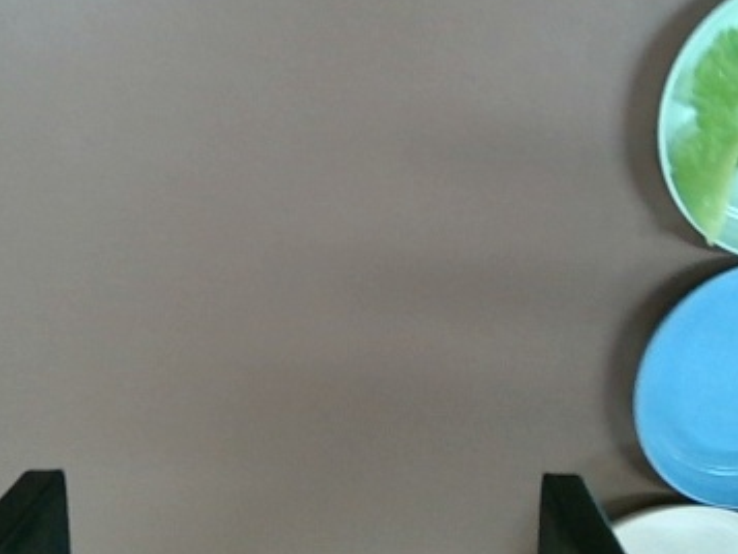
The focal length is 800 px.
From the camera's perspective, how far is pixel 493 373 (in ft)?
1.988

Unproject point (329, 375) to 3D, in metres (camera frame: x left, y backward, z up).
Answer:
(0.029, -0.591, -0.070)

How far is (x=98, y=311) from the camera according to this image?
55.8 centimetres

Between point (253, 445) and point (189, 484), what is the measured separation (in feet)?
0.186

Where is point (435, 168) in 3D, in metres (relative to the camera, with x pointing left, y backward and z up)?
(-0.046, -0.556, 0.076)

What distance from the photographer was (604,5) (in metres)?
0.538

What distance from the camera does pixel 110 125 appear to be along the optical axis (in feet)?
1.715

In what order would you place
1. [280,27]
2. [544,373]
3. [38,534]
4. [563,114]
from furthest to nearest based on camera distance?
[544,373], [563,114], [280,27], [38,534]

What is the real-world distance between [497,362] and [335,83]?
23.7 cm

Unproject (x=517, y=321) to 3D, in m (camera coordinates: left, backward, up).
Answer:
(-0.109, -0.597, -0.032)

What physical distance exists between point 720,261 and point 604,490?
0.656 feet

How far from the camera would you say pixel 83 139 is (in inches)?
20.61

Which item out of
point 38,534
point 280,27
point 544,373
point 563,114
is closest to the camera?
point 38,534

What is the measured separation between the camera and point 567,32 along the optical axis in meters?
0.540

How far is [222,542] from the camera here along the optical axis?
2.036 ft

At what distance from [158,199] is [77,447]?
0.194 m

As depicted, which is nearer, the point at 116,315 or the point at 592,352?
the point at 116,315

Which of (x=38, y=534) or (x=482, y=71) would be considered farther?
(x=482, y=71)

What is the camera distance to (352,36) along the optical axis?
52.4 cm

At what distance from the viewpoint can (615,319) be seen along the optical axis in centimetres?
60.5

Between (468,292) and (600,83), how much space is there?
17.4 centimetres

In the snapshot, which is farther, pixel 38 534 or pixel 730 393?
pixel 730 393

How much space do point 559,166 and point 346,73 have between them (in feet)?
0.541
